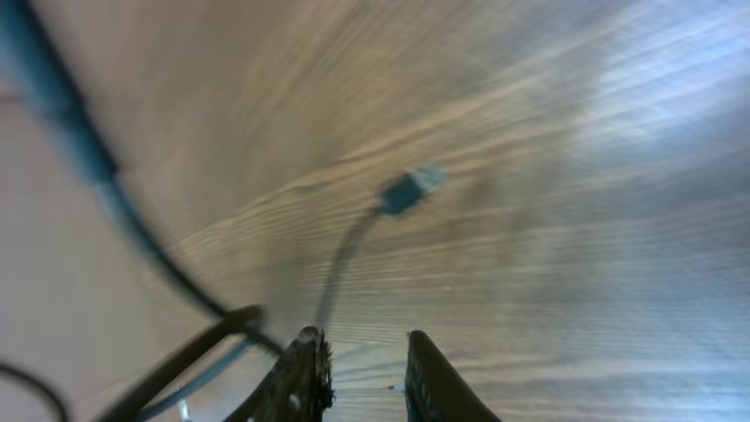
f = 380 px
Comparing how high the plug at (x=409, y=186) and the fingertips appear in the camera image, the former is higher.
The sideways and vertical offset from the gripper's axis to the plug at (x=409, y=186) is 2.6 cm to the right and 2.8 cm down.
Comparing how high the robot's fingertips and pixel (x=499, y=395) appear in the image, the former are higher.
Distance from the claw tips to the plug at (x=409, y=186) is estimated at 18.9 cm.
